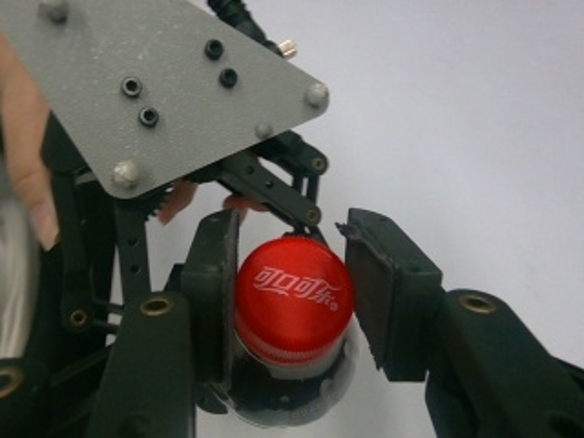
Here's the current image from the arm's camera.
So how far away from us is the red cap at x=292, y=302 in this picture?
10.4 cm.
Find the depth of point x=418, y=141.
36.1 cm.
Estimate how far from the lens point x=469, y=53 is.
41.5 cm.
Camera-to-point x=292, y=327 range?
10.2 cm.
Guess how far point x=444, y=252 is from the lens.
31.2 cm.
What is the true 3D distance from point x=302, y=75 to the red cap at x=292, y=302?
5.8 cm.
the depth at point x=302, y=75?
10.1 cm.
If I'm looking through this camera, how far away is point x=329, y=46?
41.6 cm.
